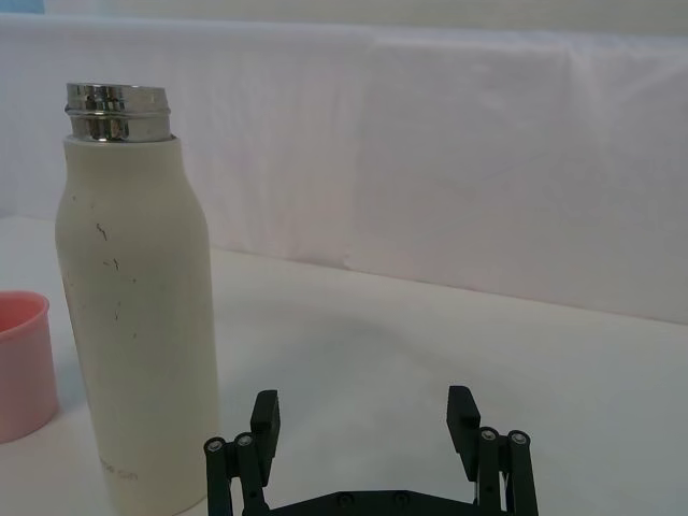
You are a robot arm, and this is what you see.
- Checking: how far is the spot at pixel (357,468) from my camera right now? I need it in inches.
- 10.7 inches.
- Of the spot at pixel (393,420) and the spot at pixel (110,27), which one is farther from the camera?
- The spot at pixel (110,27).
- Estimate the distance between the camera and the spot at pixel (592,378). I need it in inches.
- 14.8 inches.
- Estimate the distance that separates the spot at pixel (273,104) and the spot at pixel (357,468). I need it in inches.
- 16.3 inches.
